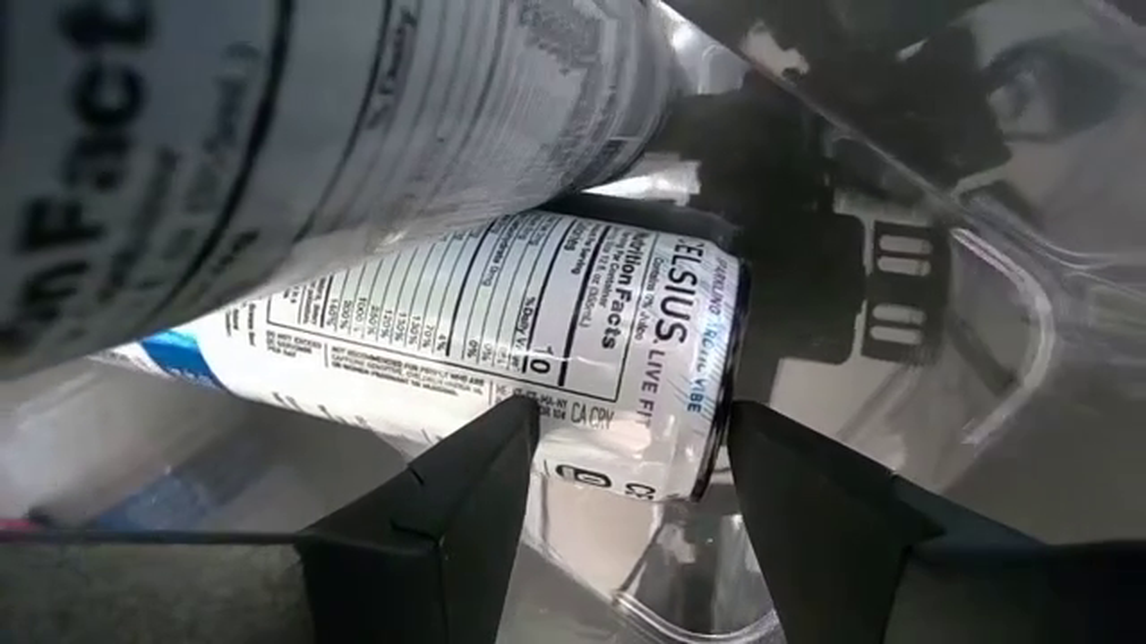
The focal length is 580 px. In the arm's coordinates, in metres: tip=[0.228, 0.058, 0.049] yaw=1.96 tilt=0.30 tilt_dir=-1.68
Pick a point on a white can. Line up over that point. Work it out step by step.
White can: pixel (539, 340)
Going straight down, the gripper lands at: (632, 429)
Offset right in the picture: about -0.016 m
Offset up in the picture: about 0.017 m
Picture right, in the arm's axes = (cos(yaw), sin(yaw)) = (cos(1.96), sin(1.96)) = (-0.379, 0.925)
Picture up, in the arm's axes = (-sin(yaw), cos(yaw)) = (-0.925, -0.379)
Move = offset right * picture right + offset up * picture up = -0.016 * (-0.379, 0.925) + 0.017 * (-0.925, -0.379) = (-0.010, -0.021) m
Target = tip + move = (0.228, 0.058) + (-0.010, -0.021) = (0.218, 0.037) m
Distance to move = sqrt((-0.010)^2 + (-0.021)^2) = 0.023 m
Lined up already (within 0.02 m)? 0.023 >= 0.02, so no
